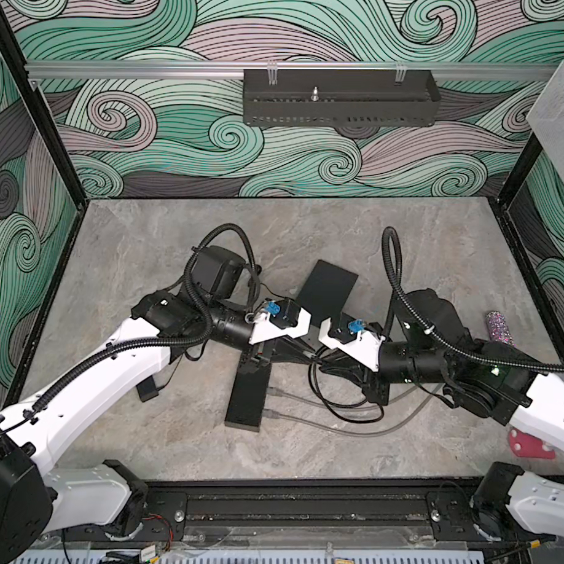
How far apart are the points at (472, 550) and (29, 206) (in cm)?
110.0
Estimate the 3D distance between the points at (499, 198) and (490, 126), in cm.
25.3
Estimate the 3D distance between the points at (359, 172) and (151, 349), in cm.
87.0
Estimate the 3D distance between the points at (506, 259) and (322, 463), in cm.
68.6
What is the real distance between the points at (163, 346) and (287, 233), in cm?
68.7
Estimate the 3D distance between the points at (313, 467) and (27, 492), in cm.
53.3
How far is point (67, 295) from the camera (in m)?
1.040
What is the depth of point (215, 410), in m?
0.868
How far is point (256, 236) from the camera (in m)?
1.170
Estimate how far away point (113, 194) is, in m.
1.276
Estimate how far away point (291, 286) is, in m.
1.061
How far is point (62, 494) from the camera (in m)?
0.493
